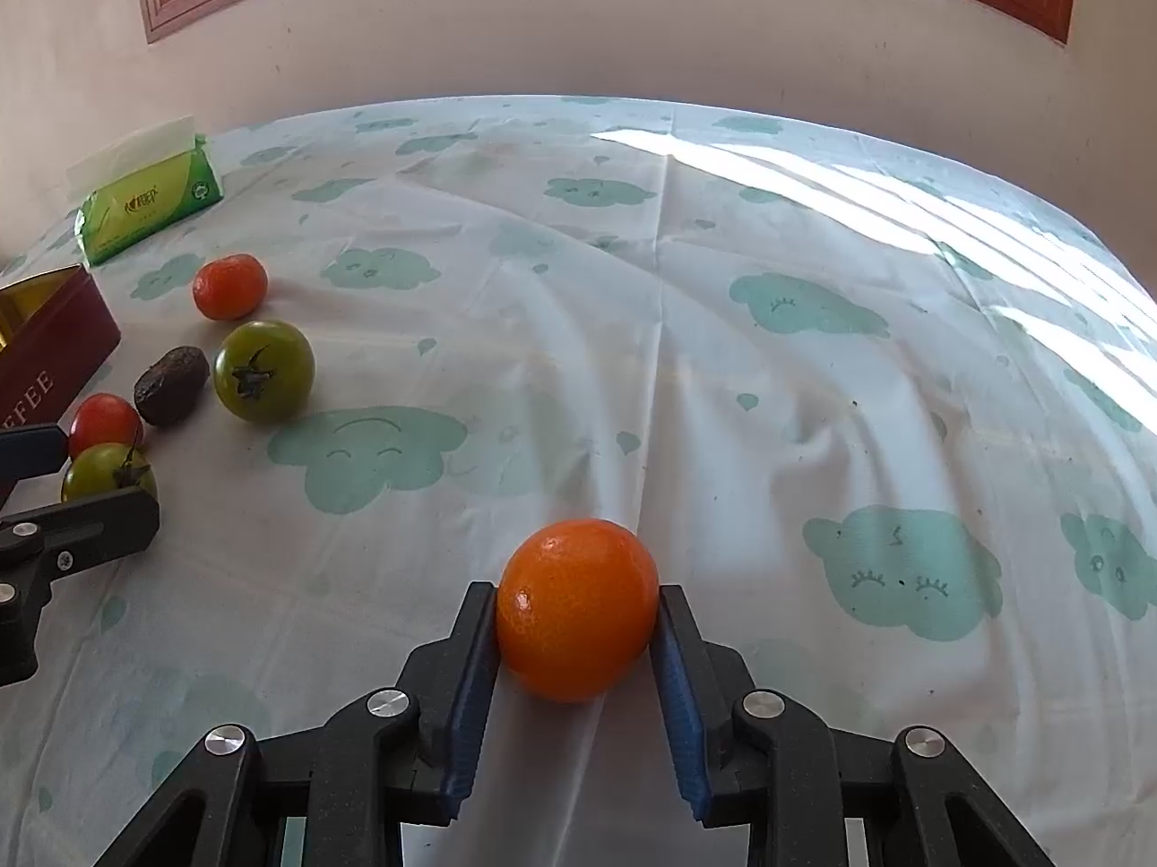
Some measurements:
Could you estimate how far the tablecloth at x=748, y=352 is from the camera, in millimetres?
~195mm.
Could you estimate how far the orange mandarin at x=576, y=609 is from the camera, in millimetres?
~102mm.
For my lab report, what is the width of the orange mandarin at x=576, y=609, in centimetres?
~3.2cm.
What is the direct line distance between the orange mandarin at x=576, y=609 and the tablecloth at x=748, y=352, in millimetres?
~132mm.
